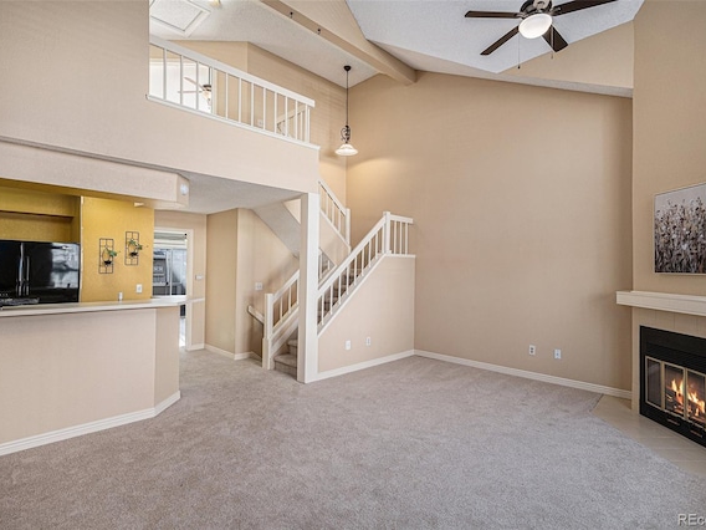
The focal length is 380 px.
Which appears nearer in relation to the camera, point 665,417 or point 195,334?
point 665,417

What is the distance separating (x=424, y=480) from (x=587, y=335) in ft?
10.6

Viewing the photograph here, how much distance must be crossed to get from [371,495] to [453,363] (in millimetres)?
3694

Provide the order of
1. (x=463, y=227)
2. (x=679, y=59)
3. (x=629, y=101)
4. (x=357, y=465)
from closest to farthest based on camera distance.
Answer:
(x=357, y=465) → (x=679, y=59) → (x=629, y=101) → (x=463, y=227)

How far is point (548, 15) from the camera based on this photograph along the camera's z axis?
9.56 feet

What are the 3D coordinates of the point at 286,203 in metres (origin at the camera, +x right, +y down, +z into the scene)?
(-0.98, -0.91, 5.61)

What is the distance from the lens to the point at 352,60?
22.2ft

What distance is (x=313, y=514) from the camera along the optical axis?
227 cm

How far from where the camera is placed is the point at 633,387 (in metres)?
4.00

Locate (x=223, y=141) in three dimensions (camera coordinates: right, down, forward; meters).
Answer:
(-1.35, -1.29, 3.95)

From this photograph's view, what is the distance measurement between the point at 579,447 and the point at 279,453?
8.17 feet

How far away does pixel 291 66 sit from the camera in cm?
695

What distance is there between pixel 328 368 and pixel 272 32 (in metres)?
5.19

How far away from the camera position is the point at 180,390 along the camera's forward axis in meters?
4.57

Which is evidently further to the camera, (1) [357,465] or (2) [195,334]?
(2) [195,334]

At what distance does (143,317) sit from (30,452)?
1292mm

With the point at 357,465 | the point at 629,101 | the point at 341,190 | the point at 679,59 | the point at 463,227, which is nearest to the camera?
the point at 357,465

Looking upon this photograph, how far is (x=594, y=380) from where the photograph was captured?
460 cm

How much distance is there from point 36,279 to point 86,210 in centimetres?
100

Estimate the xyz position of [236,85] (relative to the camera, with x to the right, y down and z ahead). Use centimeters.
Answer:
(-187, -290, 612)

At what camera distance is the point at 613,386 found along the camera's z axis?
4458 millimetres

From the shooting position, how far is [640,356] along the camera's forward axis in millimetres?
3887

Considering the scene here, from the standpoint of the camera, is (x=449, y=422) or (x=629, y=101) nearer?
(x=449, y=422)
